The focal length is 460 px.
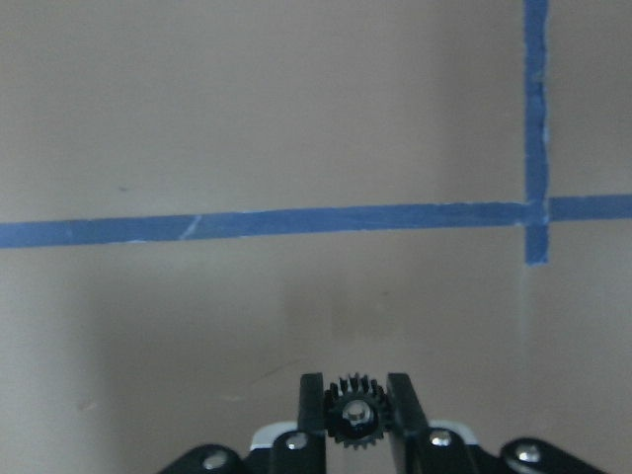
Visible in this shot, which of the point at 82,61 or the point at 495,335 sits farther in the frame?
the point at 495,335

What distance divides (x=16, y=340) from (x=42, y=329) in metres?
0.01

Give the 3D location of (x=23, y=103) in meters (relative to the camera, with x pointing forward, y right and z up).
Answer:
(0.174, -0.112, 0.052)

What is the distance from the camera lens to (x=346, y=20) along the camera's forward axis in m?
0.17

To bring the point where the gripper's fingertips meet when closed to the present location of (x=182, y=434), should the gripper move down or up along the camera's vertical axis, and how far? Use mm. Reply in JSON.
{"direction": "down", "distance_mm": 25}

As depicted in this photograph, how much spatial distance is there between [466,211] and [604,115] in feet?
0.22

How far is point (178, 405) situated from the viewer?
0.630 ft

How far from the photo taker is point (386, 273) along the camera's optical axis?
18.7 cm

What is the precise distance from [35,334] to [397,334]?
0.15 metres

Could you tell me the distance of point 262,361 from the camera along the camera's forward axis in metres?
0.19

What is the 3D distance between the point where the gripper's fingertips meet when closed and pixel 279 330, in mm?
45

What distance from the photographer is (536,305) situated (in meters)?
0.19

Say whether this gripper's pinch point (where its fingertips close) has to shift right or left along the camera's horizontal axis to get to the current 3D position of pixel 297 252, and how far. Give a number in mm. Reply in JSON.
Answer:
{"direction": "left", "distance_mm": 21}

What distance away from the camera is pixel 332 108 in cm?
17.8

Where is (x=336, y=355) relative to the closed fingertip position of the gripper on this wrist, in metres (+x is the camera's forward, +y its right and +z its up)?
(0.031, -0.005, 0.008)

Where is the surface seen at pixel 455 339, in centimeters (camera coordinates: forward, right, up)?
(19.2, 5.8, -4.2)

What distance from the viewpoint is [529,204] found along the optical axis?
186 millimetres

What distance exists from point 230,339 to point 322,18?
0.431 feet

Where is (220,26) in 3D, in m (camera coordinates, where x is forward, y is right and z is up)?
(0.173, -0.037, 0.080)

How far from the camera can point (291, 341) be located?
19.0 centimetres

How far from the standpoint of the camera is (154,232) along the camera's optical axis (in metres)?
0.18

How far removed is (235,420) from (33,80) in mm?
156

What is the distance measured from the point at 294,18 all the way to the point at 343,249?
3.56 inches
